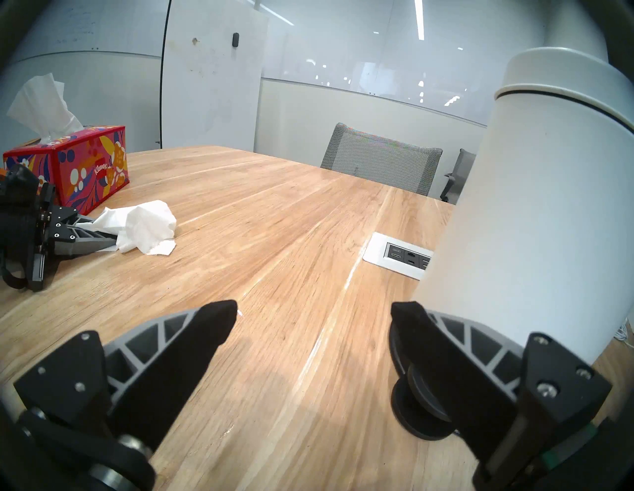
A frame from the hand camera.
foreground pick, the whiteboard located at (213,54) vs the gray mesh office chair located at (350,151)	the gray mesh office chair
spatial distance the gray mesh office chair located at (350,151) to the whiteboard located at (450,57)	1894 mm
